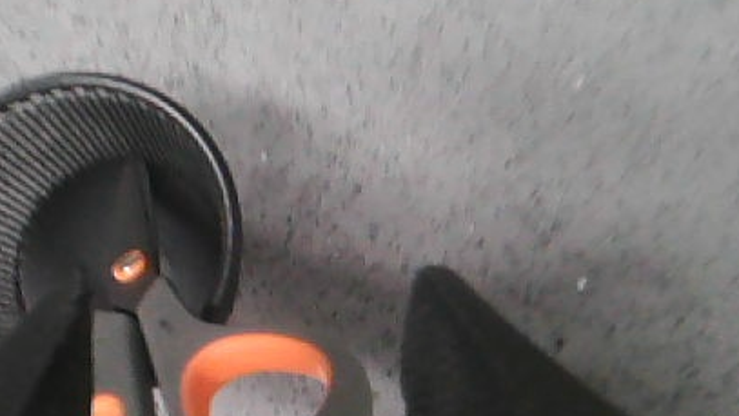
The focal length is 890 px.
Input: right of the claw: the scissors? Yes or no?
Output: No.
Input: Advance the TCP 100 mm along its approach direction: would it remain short of the scissors? Yes or no?
Output: Yes.
